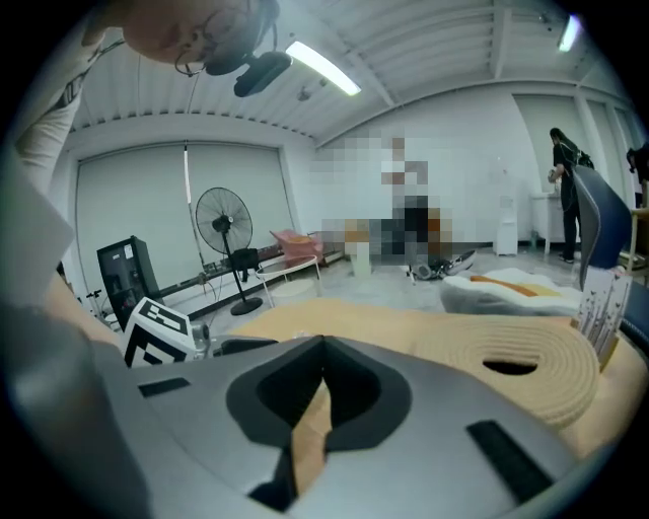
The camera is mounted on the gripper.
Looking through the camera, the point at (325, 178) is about 136.8 inches away.
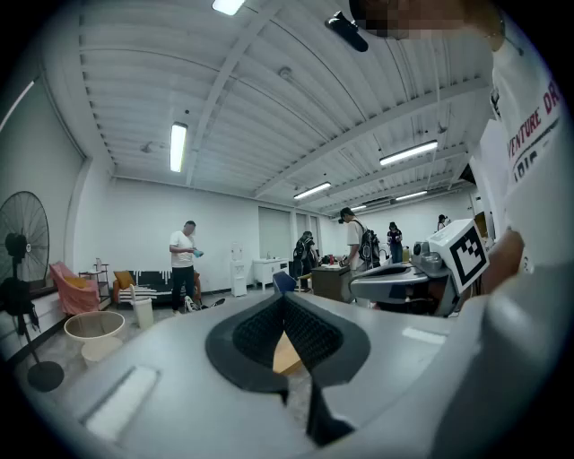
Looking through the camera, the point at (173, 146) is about 55.5 inches away.
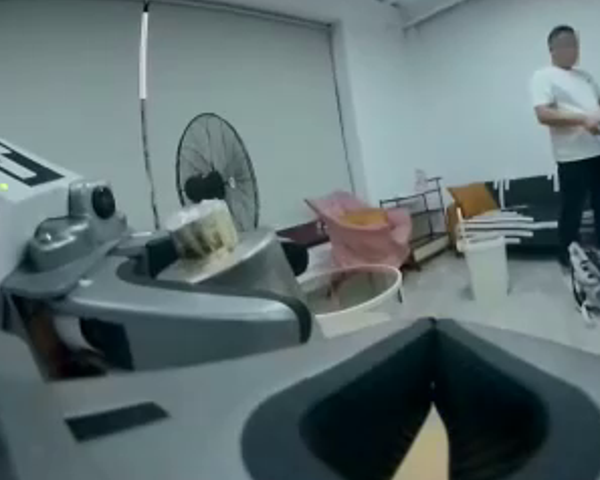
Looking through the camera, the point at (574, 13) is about 55.8 inches away.
